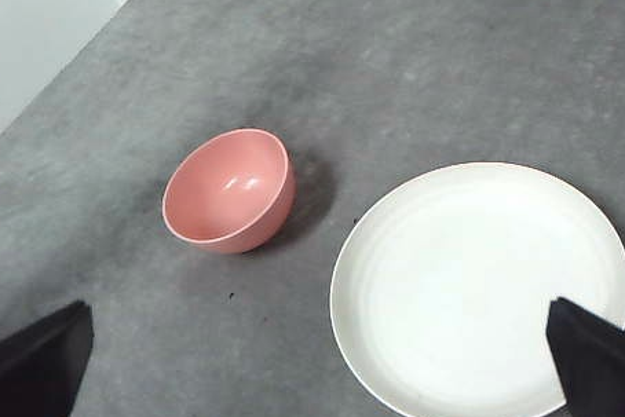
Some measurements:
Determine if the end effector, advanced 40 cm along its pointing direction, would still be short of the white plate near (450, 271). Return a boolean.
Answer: False
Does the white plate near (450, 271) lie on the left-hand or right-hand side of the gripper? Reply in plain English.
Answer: To grasp the white plate near (450, 271), the jaws have to slide right.
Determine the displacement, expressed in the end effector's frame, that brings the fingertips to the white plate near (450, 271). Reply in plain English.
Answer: The TCP reaches the white plate near (450, 271) after a tool-frame translation of 9.7 cm to the right, 16.4 cm down and 29.6 cm forward.
